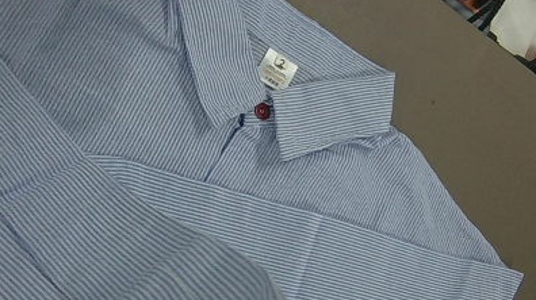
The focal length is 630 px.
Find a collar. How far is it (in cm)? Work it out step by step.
Position in the image: (337, 100)
Opposite edges: (179, 10), (355, 137)
Apparent size = √((355 - 179)² + (137 - 10)²) = 217 px
Physical size ≈ 15.5 cm
Depth = focal length · physical size / apparent size = 630 · 15.5 / 217 = 45.0 cm
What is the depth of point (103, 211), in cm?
35.6
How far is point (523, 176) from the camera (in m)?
0.547
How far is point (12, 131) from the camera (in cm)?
36.6
